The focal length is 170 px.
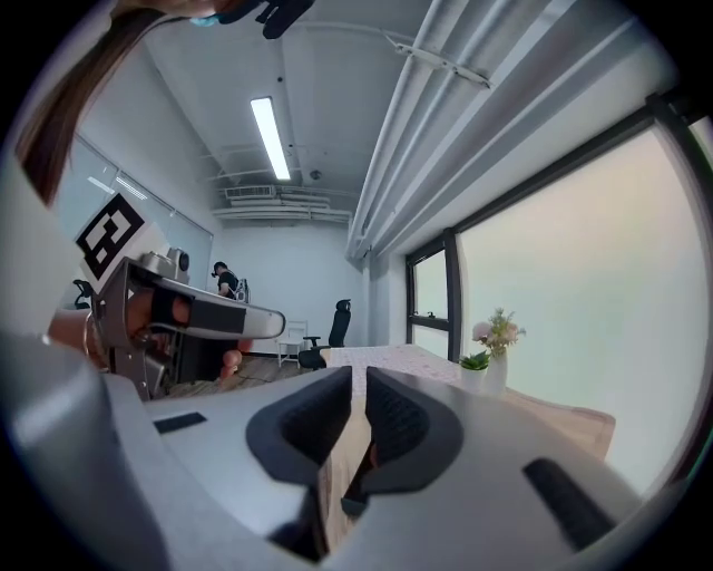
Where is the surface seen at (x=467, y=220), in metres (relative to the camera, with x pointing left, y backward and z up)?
(-0.881, -1.206, 0.535)

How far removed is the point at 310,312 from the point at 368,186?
2513 millimetres

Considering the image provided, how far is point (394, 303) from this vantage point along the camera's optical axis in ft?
7.501

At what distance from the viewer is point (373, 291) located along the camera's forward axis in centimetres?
299.6

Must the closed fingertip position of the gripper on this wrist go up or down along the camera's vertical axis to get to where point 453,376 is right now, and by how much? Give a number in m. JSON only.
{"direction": "down", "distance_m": 0.396}

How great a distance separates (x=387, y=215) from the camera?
1640 mm

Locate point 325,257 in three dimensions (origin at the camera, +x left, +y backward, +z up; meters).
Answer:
(0.681, -3.238, 0.549)

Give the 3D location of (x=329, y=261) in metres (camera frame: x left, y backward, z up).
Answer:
(0.614, -3.241, 0.460)

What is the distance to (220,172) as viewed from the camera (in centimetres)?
205.7

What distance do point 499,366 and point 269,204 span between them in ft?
11.541

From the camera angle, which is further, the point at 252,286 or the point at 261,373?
the point at 252,286

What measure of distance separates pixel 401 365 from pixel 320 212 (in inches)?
111.12

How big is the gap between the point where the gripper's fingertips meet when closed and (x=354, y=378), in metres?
0.762

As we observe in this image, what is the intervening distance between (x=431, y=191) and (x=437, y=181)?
0.113 meters

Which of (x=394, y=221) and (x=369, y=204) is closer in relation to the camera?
(x=369, y=204)

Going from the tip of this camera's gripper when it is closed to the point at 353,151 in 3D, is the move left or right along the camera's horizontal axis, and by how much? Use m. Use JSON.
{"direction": "left", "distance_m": 0.095}

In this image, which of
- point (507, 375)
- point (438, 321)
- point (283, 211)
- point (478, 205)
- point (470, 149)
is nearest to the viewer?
point (507, 375)

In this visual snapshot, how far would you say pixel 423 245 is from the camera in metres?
1.931

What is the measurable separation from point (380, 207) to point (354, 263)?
183.6cm

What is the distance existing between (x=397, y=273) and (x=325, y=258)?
154.7 cm

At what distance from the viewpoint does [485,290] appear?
1103mm

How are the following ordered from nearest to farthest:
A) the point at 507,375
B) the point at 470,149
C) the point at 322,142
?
1. the point at 507,375
2. the point at 470,149
3. the point at 322,142

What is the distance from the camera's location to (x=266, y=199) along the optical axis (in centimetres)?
261.4

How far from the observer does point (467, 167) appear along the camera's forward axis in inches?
32.18

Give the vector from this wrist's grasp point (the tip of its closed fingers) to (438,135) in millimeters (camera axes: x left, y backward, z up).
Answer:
(-430, -582, 868)

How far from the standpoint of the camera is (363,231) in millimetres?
2359

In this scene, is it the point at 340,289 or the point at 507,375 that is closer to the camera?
the point at 507,375
